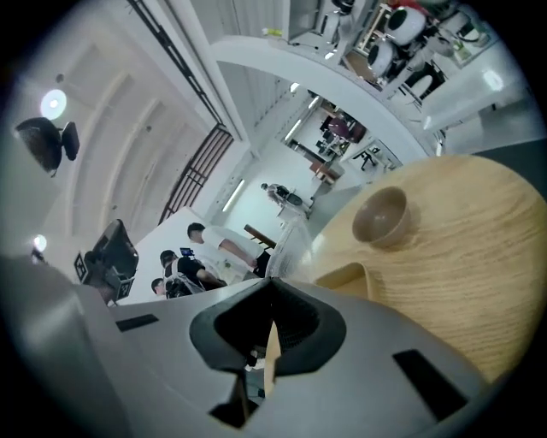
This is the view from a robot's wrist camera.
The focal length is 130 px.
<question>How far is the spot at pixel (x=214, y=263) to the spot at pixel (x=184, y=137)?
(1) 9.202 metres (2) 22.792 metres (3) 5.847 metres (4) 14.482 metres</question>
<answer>(3) 5.847 metres</answer>
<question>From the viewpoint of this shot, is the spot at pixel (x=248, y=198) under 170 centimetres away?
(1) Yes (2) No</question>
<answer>(2) No</answer>
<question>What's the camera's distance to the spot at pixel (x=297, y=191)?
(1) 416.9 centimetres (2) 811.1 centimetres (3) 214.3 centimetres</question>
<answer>(1) 416.9 centimetres</answer>
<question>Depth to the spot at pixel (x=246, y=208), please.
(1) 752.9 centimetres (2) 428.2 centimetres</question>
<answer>(2) 428.2 centimetres</answer>
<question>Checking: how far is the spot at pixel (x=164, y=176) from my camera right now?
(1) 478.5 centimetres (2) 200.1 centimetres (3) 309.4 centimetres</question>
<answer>(1) 478.5 centimetres</answer>
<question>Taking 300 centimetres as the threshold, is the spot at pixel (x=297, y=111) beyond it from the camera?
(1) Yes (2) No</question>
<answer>(1) Yes</answer>
